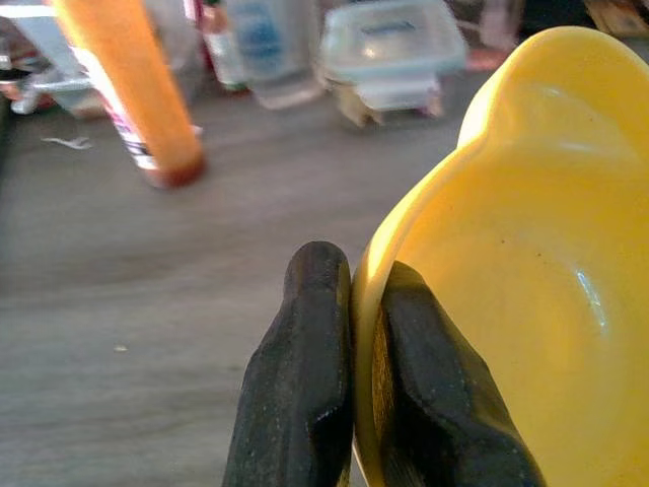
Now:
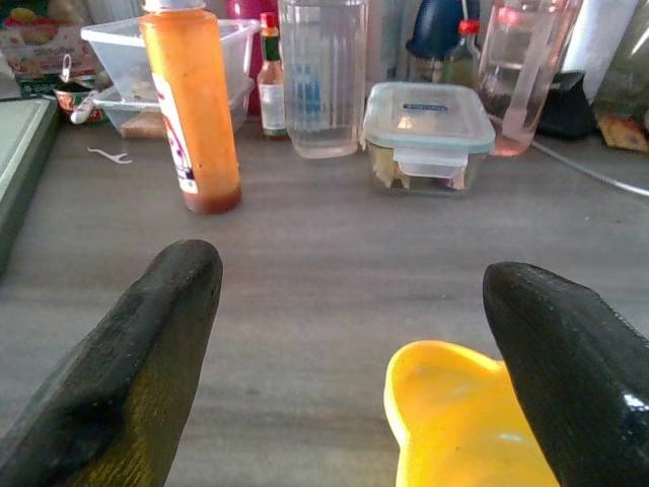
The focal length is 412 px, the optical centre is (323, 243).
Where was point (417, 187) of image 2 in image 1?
[390, 119]
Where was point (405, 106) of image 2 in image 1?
[364, 31]
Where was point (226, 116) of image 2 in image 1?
[164, 78]
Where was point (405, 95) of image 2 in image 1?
[364, 19]
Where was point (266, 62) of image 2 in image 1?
[207, 7]
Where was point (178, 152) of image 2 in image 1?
[125, 128]
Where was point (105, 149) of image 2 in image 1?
[61, 136]
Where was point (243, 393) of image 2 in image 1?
[226, 371]
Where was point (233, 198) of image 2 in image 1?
[195, 166]
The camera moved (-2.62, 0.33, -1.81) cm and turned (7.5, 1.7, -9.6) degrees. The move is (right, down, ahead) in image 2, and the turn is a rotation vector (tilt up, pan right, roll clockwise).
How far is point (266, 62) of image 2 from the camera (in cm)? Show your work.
Match in image 1: (207, 7)
Lens distortion: small
Corrected for the turn = (207, 7) rotated by (-7.5, -1.7, 9.6) degrees = (236, 57)
Disparity in x = 236 - 266 = -30 px
Pixels from centre = 236 - 323 = -87 px
Depth = (focal length * move right - pixels from centre * move ahead) / disparity = (412 * (-2.62) - (-87) * (-1.81)) / (-30) = (-1079.44 - 157.47) / (-30) = -1236.91 / (-30) = 41.2 cm
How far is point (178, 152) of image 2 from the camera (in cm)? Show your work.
Match in image 1: (125, 128)
Lens distortion: small
Corrected for the turn = (125, 128) rotated by (-7.5, -1.7, 9.6) degrees = (134, 152)
Disparity in x = 134 - 178 = -44 px
Pixels from centre = 134 - 323 = -189 px
Depth = (focal length * move right - pixels from centre * move ahead) / disparity = (412 * (-2.62) - (-189) * (-1.81)) / (-44) = (-1079.44 - 342.09) / (-44) = -1421.53 / (-44) = 32.3 cm
